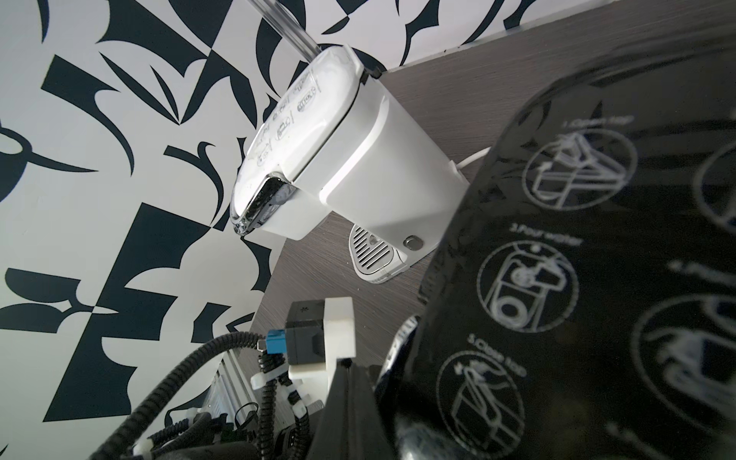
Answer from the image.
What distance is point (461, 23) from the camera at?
43.3 centimetres.
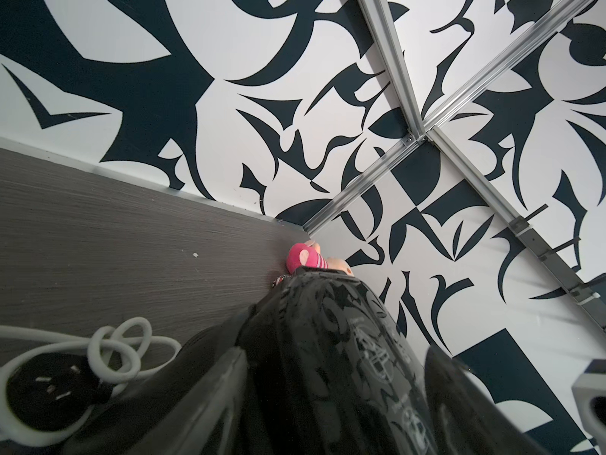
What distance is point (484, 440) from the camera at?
5.8 centimetres.
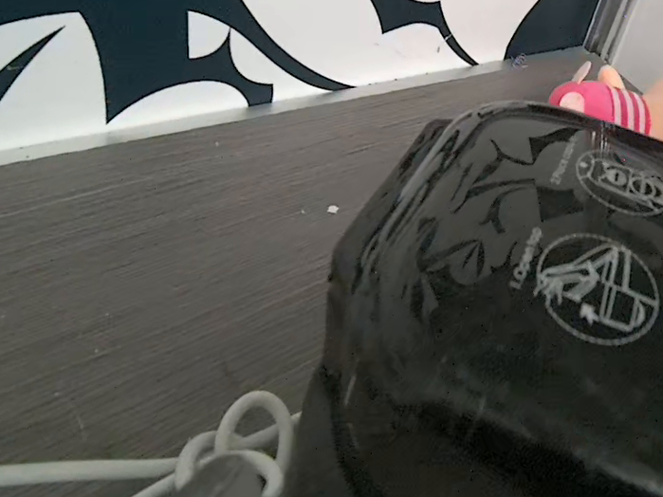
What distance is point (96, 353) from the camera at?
38.1 centimetres.
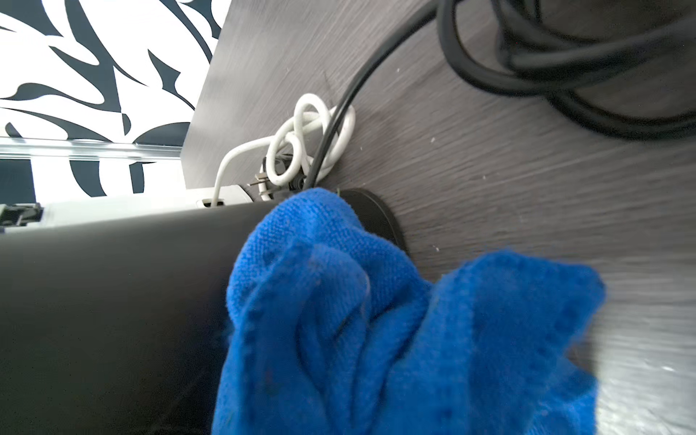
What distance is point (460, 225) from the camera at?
12.8 centimetres.
